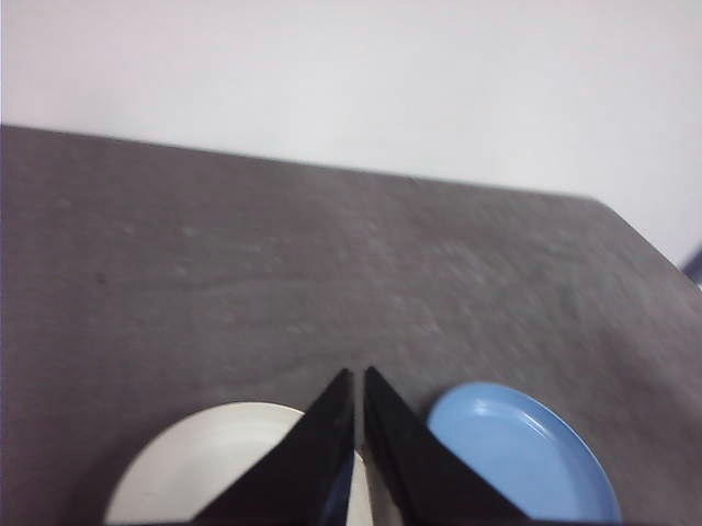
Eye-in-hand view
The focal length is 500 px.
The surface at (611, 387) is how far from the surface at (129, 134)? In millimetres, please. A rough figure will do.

733 millimetres

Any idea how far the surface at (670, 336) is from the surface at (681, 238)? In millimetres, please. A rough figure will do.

810 millimetres

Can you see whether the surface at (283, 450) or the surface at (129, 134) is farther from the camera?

The surface at (129, 134)

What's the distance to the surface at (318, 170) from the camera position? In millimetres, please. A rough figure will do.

825 millimetres

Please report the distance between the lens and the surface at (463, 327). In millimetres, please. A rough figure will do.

644 millimetres

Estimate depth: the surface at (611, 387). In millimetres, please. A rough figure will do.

656 millimetres

